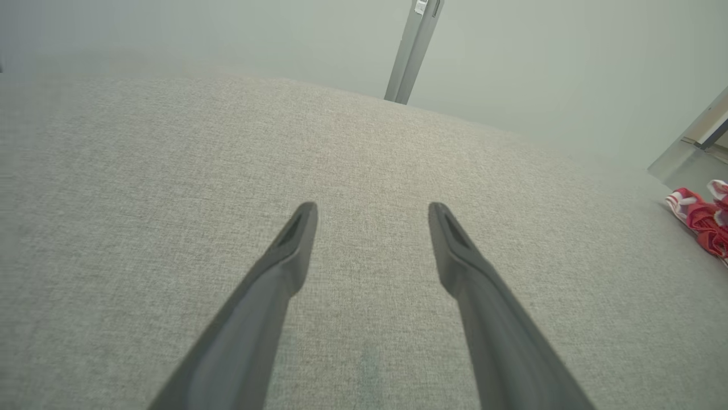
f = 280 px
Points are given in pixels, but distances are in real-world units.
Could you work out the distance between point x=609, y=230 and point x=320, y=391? around 333 millimeters
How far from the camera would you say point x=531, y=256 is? around 228 millimeters
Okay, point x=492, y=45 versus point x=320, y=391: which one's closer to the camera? point x=320, y=391
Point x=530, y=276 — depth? around 213 millimeters
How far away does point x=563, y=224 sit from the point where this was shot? around 273 millimeters
